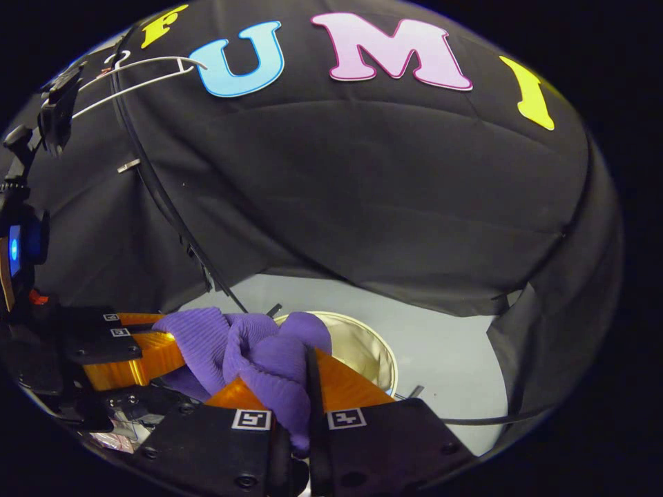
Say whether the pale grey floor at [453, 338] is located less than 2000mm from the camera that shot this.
yes
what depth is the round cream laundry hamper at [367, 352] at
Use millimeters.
482mm
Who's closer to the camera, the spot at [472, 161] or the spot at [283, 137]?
the spot at [472, 161]
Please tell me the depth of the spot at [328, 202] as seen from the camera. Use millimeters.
707mm
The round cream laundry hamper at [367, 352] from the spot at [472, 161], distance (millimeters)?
614mm
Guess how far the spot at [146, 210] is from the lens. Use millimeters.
726mm
